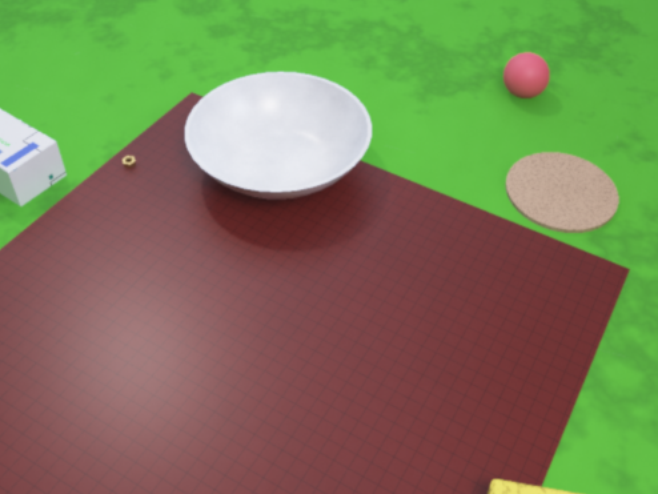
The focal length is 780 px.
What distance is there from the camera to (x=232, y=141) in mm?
666

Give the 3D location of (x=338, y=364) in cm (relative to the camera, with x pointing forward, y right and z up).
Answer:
(52.9, 0.7, -7.8)

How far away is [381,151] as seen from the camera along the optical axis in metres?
0.673

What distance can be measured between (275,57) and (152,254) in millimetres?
270

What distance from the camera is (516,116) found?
27.83 inches

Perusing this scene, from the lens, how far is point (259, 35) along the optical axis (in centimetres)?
79.0

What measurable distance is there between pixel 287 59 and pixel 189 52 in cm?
9.7

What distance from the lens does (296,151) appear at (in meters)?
0.665

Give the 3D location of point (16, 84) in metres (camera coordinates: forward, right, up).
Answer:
(0.730, -0.291, 0.152)

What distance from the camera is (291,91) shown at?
0.682 meters

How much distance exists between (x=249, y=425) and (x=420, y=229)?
0.677 feet

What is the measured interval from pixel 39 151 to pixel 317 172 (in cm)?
21.9

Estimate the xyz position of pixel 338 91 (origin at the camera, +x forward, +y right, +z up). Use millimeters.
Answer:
(666, 8, 135)

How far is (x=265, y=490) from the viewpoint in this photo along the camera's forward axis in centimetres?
47.1

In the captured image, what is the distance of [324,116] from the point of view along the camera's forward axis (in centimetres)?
67.6

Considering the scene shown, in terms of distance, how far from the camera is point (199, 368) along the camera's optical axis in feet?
1.727
